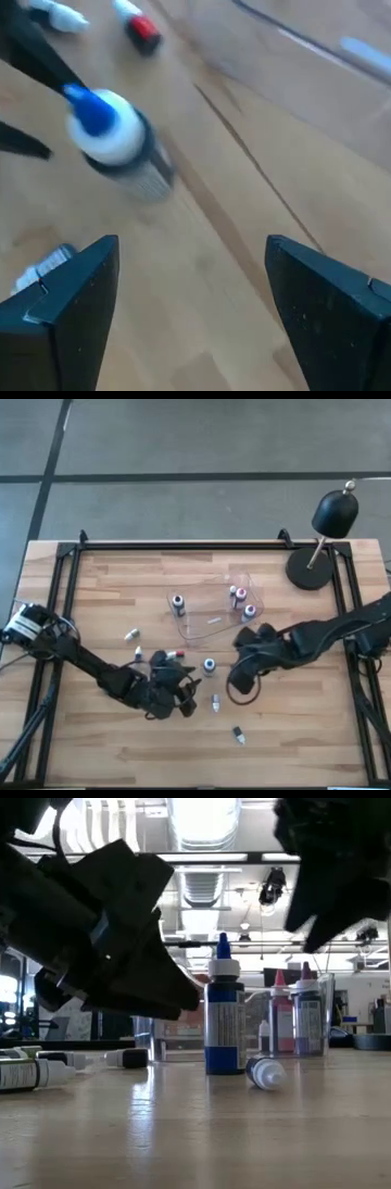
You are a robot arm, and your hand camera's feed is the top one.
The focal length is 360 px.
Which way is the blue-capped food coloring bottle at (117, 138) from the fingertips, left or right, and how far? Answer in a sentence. The side-to-side move that centers the gripper on the blue-capped food coloring bottle at (117, 138) is 3.0 centimeters to the left.
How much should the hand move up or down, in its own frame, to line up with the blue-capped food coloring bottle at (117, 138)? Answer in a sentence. The up/down offset of the blue-capped food coloring bottle at (117, 138) from the tool axis, in the end effector's frame, is 2.7 centimeters up.
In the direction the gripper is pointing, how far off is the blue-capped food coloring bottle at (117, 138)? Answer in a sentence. The approach-axis offset between the TCP and the blue-capped food coloring bottle at (117, 138) is 4.4 centimeters.
